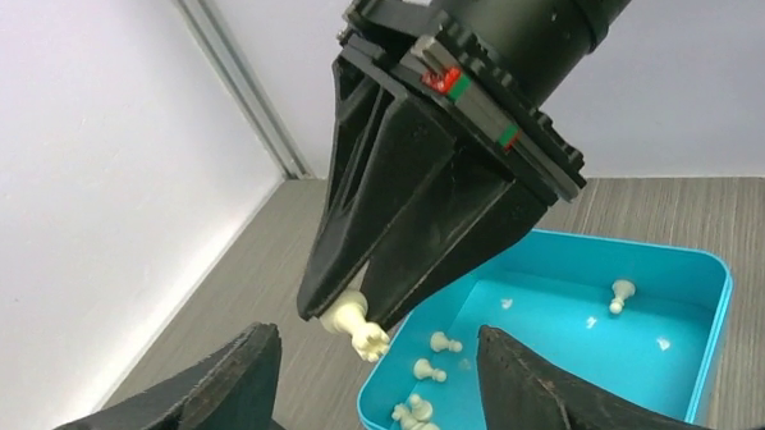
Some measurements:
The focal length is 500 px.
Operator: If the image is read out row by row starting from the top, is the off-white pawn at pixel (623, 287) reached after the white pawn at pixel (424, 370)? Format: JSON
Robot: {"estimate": "no"}
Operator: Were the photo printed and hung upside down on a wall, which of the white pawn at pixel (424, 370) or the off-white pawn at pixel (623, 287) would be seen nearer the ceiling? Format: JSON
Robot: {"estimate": "the white pawn"}
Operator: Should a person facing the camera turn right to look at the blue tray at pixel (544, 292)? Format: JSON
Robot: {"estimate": "no"}
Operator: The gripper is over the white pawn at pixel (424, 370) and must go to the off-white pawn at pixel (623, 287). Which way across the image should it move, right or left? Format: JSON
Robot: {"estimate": "right"}
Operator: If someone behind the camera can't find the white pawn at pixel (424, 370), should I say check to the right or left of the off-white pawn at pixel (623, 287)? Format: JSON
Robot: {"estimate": "left"}
